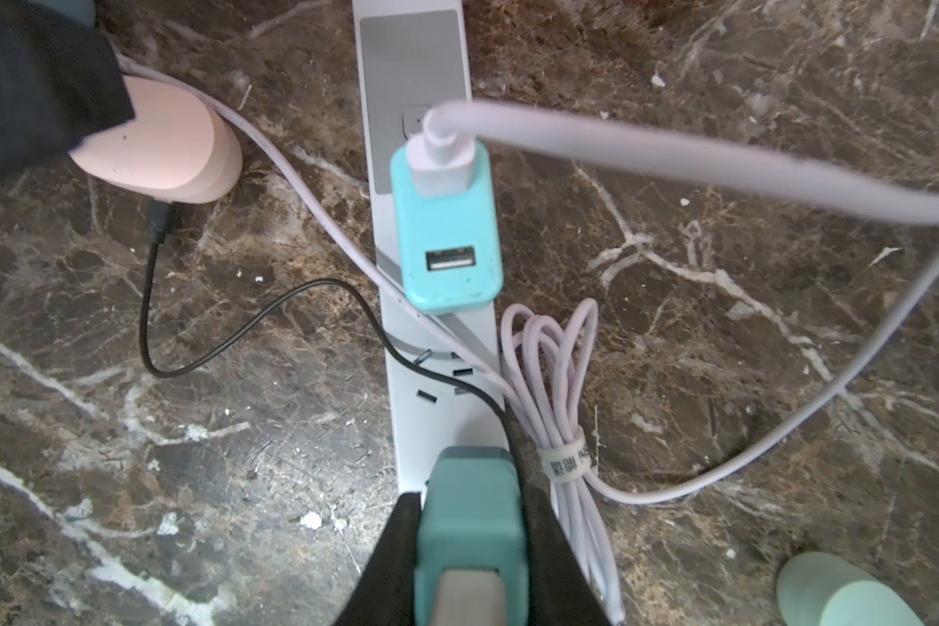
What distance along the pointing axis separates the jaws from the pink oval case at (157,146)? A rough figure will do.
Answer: 8 cm.
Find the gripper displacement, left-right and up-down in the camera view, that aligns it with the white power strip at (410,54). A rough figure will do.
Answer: Left: 3 cm, then up: 11 cm.
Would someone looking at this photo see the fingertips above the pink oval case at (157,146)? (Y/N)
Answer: N.
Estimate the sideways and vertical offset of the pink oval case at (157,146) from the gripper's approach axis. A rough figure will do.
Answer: Left: 12 cm, then up: 8 cm.
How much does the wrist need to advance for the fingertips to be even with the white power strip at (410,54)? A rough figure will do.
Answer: 10 cm.
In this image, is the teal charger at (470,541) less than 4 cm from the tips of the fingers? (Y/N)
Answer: Y.
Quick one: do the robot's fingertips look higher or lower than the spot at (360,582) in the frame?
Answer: Higher.
